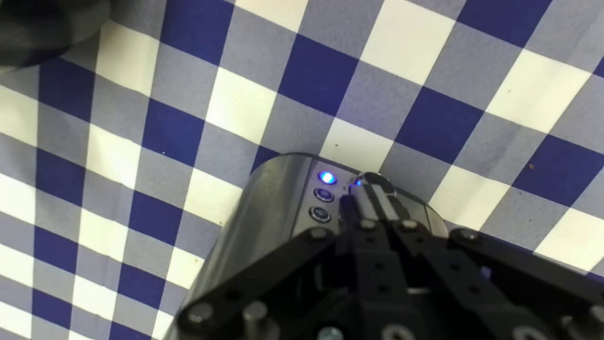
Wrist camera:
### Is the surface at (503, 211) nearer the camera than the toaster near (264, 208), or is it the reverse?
toaster near (264, 208)

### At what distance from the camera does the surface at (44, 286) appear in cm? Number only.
34.7

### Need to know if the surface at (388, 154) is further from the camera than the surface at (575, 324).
Yes.

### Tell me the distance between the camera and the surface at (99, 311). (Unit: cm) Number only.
34.9

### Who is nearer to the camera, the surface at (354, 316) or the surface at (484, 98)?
surface at (354, 316)

